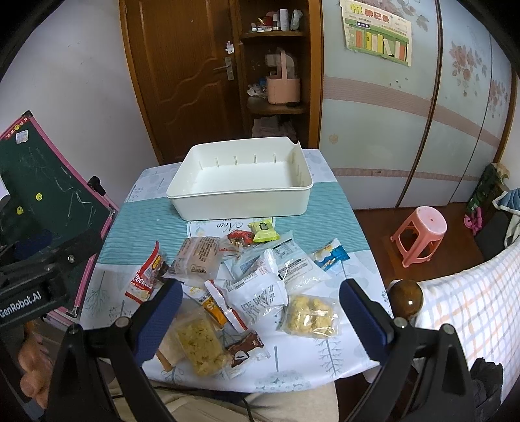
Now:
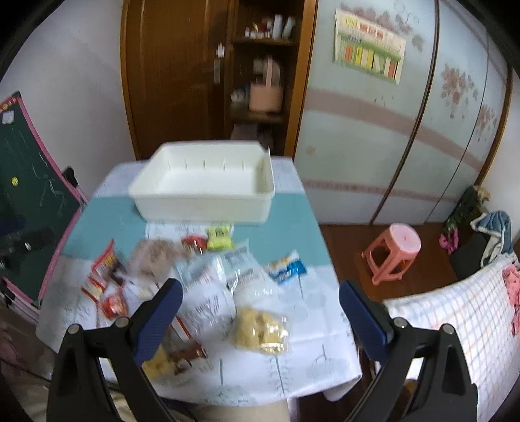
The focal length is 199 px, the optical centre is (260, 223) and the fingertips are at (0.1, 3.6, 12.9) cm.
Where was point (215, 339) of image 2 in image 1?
[270, 328]
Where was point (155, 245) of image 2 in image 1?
[202, 244]
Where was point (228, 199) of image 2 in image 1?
[269, 193]
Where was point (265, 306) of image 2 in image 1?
[314, 293]
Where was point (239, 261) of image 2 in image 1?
[286, 252]
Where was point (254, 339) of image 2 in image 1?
[307, 324]
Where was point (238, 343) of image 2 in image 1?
[292, 329]
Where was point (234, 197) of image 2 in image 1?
[271, 190]
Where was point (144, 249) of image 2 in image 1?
[191, 249]
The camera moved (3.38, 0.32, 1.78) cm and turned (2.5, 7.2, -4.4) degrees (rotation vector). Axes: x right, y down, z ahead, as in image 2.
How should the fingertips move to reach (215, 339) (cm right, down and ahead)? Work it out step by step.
Match in image 1: (270, 328)
Lens distortion: too large to triangulate
Estimated depth ≈ 26.0 cm
Right of the camera ≈ -6.8 cm
Down from the camera ≈ 17.6 cm
Offset = (right, down, depth) - fingertips = (-6.8, 17.6, 26.0) - (0.1, 3.6, 12.9) = (-6.9, 14.0, 13.1) cm
Between the fingers? no
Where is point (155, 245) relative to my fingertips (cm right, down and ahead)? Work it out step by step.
Match in image 1: (202, 244)
Lens distortion: too large to triangulate
Estimated depth ≈ 31.5 cm
Right of the camera ≈ -18.6 cm
Down from the camera ≈ 4.0 cm
Offset = (right, down, depth) - fingertips = (-18.6, 4.0, 31.5) - (0.1, 3.6, 12.9) = (-18.7, 0.4, 18.6) cm
Between the fingers? no
